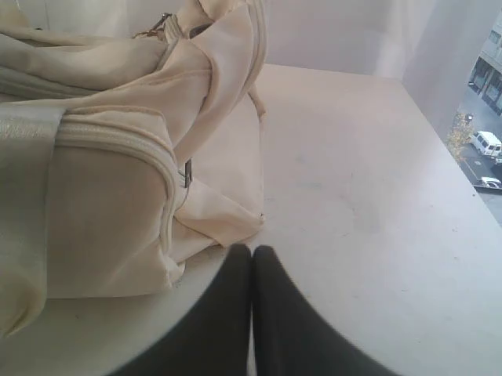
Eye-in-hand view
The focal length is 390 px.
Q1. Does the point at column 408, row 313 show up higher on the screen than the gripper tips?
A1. no

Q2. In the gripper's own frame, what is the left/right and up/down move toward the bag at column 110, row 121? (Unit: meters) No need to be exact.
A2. left by 0.06 meters, up by 0.03 meters

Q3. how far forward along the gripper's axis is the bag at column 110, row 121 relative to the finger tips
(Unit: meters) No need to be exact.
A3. 0.06 meters

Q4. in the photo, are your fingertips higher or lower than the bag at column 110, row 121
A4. lower

